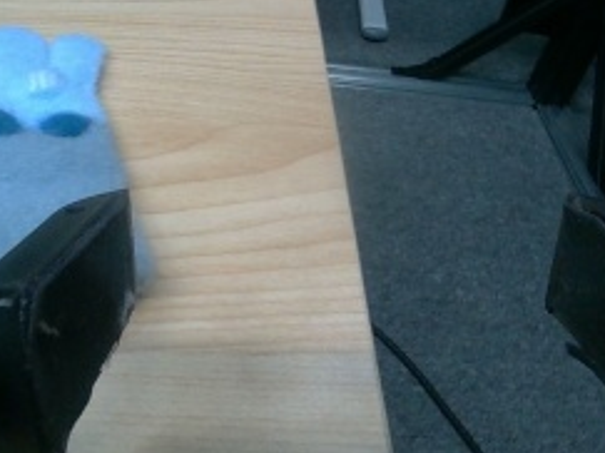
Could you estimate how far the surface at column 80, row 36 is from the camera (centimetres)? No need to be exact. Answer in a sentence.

The estimated depth of the surface at column 80, row 36 from the camera is 20 cm.

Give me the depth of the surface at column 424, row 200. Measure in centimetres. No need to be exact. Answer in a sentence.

Looking through the camera, the surface at column 424, row 200 is about 106 cm away.

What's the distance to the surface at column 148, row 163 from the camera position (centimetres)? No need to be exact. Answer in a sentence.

The camera sees the surface at column 148, row 163 at a depth of 17 cm.

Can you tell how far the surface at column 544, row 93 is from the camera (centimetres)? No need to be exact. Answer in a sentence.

The surface at column 544, row 93 lies at roughly 129 cm from the camera.

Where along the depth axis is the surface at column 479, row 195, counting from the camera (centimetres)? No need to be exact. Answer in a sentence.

The image puts the surface at column 479, row 195 at a depth of 109 cm.

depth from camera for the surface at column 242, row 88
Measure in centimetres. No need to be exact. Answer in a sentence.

The surface at column 242, row 88 appears at a camera distance of 20 cm.

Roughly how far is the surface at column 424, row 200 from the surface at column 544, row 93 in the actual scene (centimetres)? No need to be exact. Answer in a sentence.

A straight line from the surface at column 424, row 200 to the surface at column 544, row 93 would be 49 cm long.

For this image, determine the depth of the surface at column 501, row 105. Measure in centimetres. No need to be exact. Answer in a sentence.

The surface at column 501, row 105 has a depth from the camera of 132 cm.

